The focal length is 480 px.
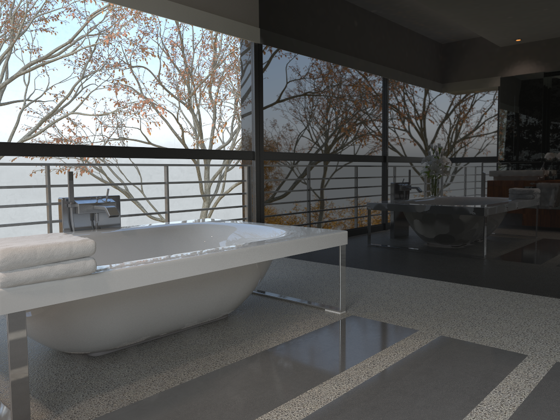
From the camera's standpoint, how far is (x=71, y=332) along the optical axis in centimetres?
210

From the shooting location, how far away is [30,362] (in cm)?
224

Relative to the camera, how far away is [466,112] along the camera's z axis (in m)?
3.61

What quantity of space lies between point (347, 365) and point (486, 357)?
0.66 meters

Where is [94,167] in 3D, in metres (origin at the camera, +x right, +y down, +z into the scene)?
(-6.56, -1.33, 17.19)

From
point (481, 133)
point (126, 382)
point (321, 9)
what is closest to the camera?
point (126, 382)

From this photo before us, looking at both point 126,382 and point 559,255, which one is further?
point 559,255

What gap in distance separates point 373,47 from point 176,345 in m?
2.93

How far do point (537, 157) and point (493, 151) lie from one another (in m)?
0.30

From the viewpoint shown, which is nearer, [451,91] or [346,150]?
[451,91]

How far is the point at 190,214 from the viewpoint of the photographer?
6.09 metres

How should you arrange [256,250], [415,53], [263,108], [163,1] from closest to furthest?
[256,250] < [415,53] < [163,1] < [263,108]

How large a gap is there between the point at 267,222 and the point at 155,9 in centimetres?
226

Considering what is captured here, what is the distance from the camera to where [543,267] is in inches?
131

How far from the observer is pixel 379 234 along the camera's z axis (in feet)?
13.6

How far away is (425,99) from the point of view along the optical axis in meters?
3.81

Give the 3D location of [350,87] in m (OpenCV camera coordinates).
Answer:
(0.62, -1.03, 4.27)

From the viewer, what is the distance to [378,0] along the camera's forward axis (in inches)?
159

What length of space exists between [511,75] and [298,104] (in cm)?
193

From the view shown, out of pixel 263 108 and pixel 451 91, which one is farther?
pixel 263 108

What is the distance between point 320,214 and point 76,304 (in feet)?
9.38

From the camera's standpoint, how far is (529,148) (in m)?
3.33

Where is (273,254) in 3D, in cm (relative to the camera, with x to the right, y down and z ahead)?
(-3, 25, 248)
